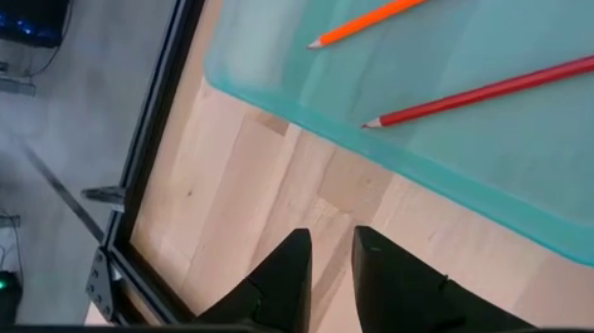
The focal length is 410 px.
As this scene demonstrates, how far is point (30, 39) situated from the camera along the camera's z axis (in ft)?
8.00

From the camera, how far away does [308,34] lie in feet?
1.01

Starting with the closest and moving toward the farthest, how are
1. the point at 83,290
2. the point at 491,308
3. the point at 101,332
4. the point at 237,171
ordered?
1. the point at 101,332
2. the point at 491,308
3. the point at 237,171
4. the point at 83,290

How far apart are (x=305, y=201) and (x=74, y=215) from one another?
8.162ft

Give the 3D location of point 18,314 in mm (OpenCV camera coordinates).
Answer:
(-2053, 1092, 2873)

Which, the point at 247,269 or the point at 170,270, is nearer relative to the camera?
the point at 247,269

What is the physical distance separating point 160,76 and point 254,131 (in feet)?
0.42

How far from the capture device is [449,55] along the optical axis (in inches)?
9.72

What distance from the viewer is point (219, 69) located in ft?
0.97

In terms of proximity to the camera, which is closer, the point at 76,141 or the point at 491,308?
the point at 491,308

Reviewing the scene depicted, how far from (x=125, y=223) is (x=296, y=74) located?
25.6 centimetres

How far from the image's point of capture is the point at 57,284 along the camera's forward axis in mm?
2506

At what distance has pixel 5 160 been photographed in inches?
121.20

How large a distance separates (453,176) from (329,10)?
149mm

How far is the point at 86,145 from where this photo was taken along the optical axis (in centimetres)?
231.8

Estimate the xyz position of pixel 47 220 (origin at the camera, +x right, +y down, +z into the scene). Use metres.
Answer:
(-1.653, 0.357, 2.615)

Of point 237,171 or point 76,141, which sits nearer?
point 237,171

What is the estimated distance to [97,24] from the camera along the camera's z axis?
226.8cm

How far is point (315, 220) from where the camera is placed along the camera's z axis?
300mm

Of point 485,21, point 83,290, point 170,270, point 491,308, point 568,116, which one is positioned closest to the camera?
point 491,308

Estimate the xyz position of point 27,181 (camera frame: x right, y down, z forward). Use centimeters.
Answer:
(-192.9, 10.7, 282.6)

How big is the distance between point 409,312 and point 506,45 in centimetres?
21.2

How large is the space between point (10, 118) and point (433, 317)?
3.74 m
